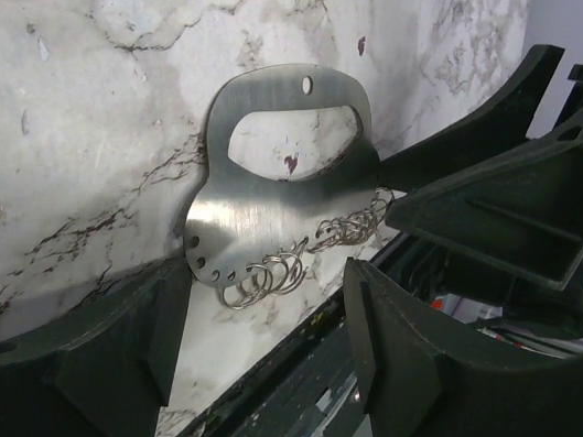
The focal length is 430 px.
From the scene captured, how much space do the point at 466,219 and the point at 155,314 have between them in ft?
0.466

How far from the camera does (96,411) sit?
80 mm

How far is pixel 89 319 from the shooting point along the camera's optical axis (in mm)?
90

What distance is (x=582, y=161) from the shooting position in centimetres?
17.9

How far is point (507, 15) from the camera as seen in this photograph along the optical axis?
46.0cm

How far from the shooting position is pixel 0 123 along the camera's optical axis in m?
0.097

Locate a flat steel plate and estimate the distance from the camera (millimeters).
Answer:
(258, 220), 186 millimeters

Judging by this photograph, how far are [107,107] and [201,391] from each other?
122 millimetres

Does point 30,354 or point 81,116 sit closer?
point 30,354

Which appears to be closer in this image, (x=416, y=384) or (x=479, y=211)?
(x=416, y=384)

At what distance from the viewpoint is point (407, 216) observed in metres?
0.197

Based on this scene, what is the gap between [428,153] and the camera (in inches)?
10.11

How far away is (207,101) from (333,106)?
8.5 centimetres

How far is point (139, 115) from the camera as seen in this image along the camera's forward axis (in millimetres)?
127

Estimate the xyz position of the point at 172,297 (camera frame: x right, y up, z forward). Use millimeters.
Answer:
(-36, -24, 132)

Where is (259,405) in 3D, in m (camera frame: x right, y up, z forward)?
(-0.017, -0.099, 0.228)

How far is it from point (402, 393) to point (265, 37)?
0.133 m

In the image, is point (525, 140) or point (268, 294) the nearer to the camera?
point (268, 294)
